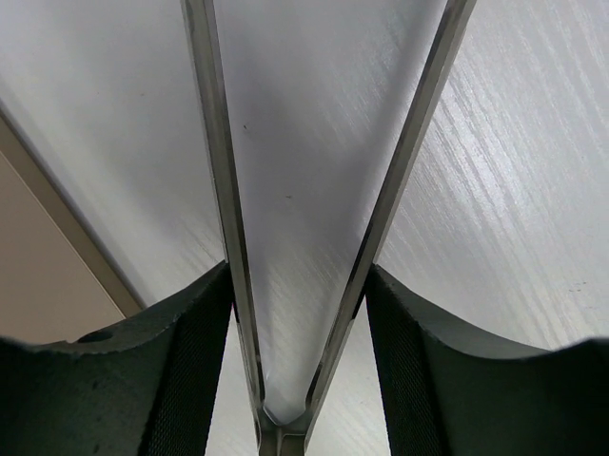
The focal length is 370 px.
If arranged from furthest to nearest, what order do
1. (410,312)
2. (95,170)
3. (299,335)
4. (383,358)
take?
(299,335) → (95,170) → (383,358) → (410,312)

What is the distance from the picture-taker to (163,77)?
0.428 feet

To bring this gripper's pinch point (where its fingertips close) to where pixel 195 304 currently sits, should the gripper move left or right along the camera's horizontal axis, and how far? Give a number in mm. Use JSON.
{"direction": "left", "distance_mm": 26}

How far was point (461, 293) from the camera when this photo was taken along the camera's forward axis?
0.155 meters

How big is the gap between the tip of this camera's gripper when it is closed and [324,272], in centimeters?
1.2

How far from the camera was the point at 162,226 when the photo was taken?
0.496 feet

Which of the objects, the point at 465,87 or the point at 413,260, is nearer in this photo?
the point at 465,87

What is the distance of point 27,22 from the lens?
12.7cm

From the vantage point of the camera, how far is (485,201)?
5.52 inches

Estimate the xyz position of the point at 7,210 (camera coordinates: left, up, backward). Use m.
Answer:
(0.123, 0.007, -0.152)

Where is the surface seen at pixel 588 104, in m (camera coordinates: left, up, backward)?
(-0.097, 0.042, -0.126)

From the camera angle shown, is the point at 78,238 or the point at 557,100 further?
the point at 78,238

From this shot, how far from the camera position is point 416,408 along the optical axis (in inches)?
3.30

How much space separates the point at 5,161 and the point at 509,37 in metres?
0.189

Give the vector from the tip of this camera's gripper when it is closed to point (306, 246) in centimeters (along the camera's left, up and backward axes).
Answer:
(-0.3, 1.0, -0.1)

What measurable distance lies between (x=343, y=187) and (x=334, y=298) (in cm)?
4.9

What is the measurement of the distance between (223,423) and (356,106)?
0.166 meters

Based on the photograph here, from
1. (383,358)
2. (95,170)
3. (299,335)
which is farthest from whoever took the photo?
(299,335)

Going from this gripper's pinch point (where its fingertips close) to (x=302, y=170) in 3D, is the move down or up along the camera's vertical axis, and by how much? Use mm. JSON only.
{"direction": "up", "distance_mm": 39}

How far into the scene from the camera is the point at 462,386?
6.0cm

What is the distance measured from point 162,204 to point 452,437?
0.411 ft

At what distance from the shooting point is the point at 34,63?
131 mm

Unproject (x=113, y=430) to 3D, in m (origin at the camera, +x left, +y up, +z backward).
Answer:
(0.032, -0.034, -0.062)

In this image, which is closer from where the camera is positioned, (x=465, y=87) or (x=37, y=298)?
(x=465, y=87)

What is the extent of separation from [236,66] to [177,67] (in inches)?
0.83

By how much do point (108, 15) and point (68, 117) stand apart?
40 mm

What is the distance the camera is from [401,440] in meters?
0.097
